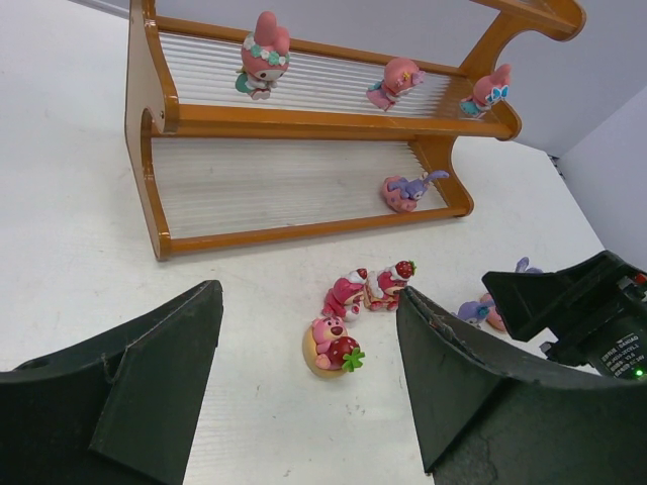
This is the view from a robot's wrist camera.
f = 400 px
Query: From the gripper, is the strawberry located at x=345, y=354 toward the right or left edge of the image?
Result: right
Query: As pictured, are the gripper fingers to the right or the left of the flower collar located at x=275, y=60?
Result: right
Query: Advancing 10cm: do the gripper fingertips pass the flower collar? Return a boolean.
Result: false
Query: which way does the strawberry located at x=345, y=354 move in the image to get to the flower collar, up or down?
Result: up
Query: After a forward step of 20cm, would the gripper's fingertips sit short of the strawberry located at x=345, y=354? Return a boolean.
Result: false
